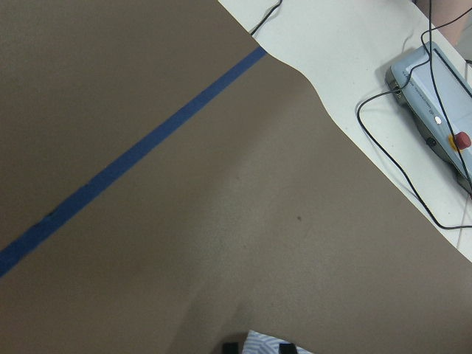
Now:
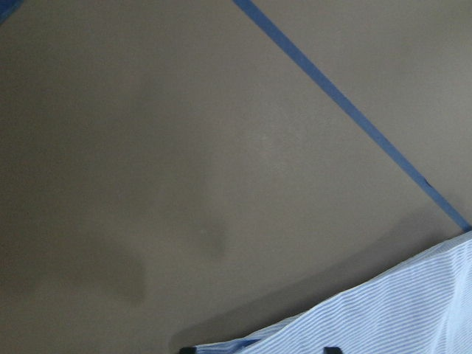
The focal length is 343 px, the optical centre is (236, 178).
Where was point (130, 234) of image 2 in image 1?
out of view
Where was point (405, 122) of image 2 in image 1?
out of view
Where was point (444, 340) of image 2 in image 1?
out of view
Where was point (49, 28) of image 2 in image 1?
out of view
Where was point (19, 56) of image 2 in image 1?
out of view
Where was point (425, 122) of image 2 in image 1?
out of view
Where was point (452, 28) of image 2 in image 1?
out of view
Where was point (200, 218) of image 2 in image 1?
out of view
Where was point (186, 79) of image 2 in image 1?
out of view
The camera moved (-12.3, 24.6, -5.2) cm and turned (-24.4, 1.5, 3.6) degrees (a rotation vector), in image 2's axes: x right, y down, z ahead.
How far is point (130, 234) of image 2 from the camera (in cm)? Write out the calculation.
Same point in image 1: out of view, so can't triangulate
Depth by eye ≈ 18.0 cm
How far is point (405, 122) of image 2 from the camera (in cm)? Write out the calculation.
Same point in image 1: out of view, so can't triangulate
Depth by eye ≈ 28.4 cm
